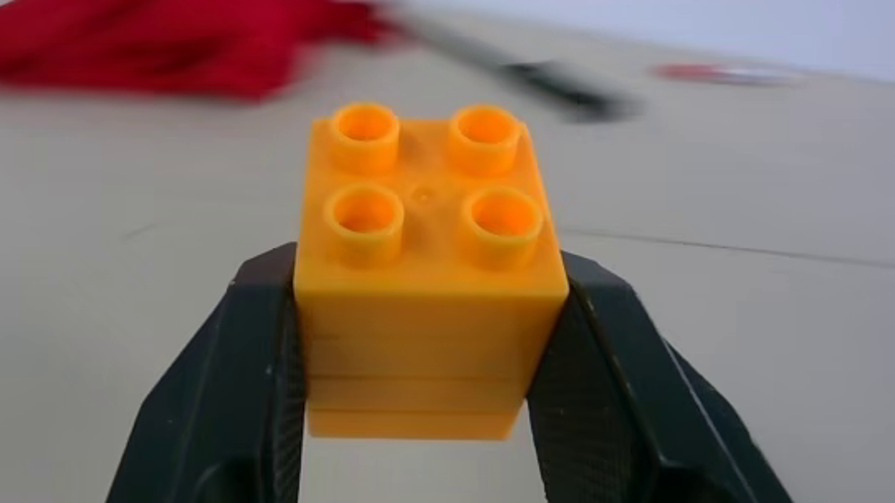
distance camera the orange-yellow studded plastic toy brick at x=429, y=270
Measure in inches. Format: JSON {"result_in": 3.0}
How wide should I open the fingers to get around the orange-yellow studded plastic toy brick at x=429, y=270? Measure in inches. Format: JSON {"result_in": 1.2}
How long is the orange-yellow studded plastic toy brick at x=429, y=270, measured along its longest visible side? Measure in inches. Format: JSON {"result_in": 1.9}
